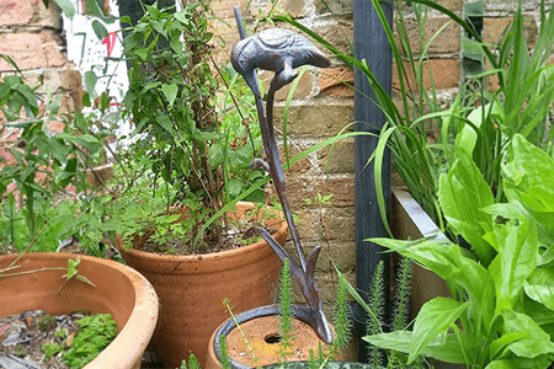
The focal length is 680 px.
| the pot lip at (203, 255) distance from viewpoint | 128.3 cm |
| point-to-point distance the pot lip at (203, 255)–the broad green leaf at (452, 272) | 54.9 cm |
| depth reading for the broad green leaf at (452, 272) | 87.0 cm |
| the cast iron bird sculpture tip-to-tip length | 50.3 cm |
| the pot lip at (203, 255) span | 31.8 cm |
